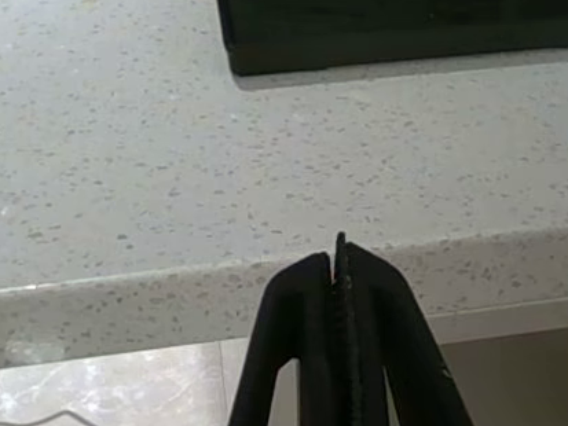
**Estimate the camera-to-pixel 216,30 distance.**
Roughly 47.6 centimeters from the viewpoint.

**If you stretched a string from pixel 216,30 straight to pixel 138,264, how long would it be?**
18.3 centimeters or so.

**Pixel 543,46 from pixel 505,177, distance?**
It comes to 11.1 centimeters.

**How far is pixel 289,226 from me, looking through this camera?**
Estimated at 35.0 centimeters.

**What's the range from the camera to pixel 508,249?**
34.0 centimeters or so.

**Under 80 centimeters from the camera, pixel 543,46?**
yes

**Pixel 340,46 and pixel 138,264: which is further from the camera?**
Farther: pixel 340,46

